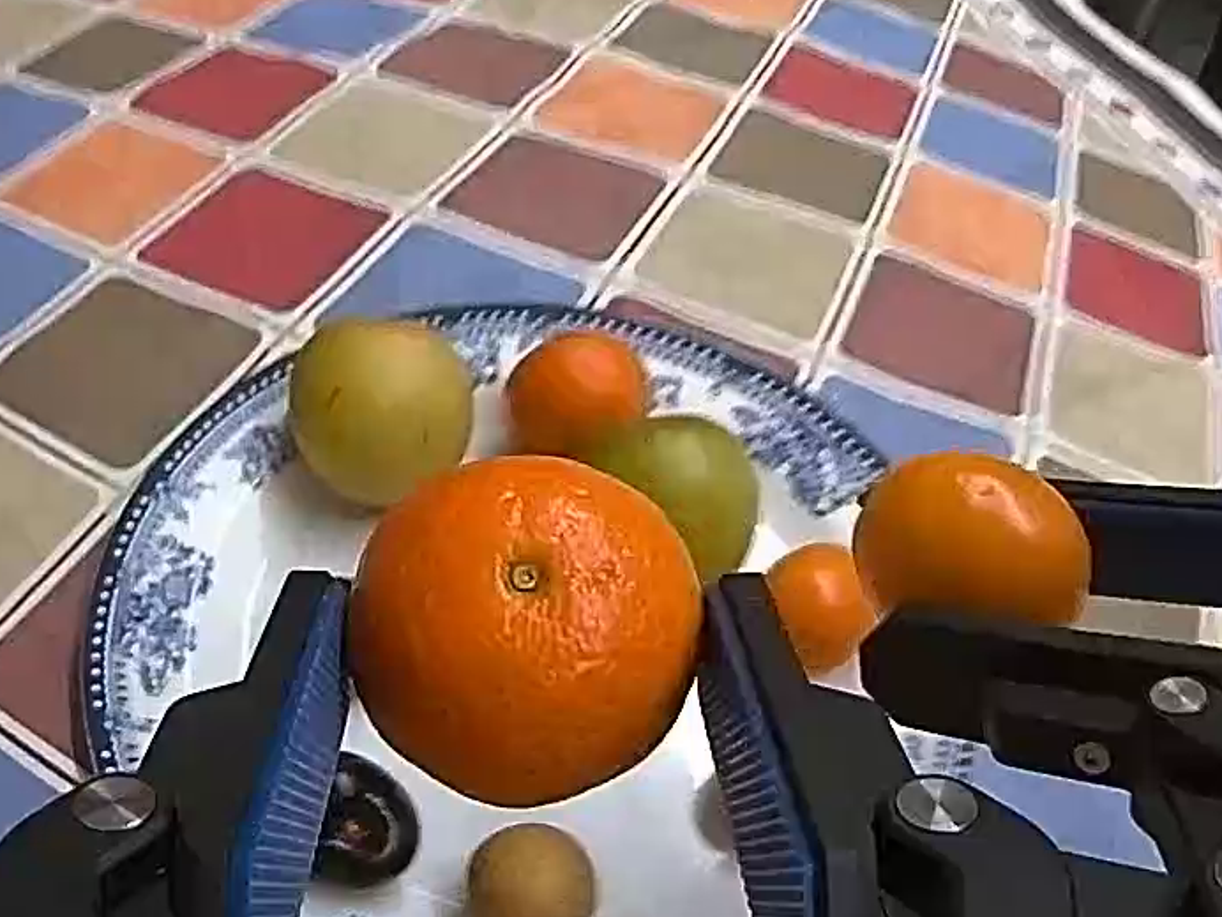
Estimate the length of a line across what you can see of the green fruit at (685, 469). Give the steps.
True size: about 4.0 cm
Opposite edges: (642, 419), (751, 545)
Apparent size = sqrt((751 - 642)^2 + (545 - 419)^2) = 167 px
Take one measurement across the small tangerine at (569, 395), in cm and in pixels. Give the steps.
True size: about 3.9 cm
Opposite edges: (504, 395), (652, 395)
Apparent size = 652 - 504 = 148 px
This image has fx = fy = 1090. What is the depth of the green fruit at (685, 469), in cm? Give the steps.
Depth = focal length * true size / apparent size = 1090 * 4.0 / 167 = 26.1 cm
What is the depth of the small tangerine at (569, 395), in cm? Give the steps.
Depth = focal length * true size / apparent size = 1090 * 3.9 / 148 = 28.7 cm
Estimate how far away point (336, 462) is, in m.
0.26
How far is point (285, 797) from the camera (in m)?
0.08
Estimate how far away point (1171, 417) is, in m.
0.34
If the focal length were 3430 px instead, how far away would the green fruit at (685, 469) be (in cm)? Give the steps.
Depth = focal length * true size / apparent size = 3430 * 4.0 / 167 = 82.2 cm
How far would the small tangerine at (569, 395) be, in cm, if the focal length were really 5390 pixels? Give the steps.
Depth = focal length * true size / apparent size = 5390 * 3.9 / 148 = 142.0 cm
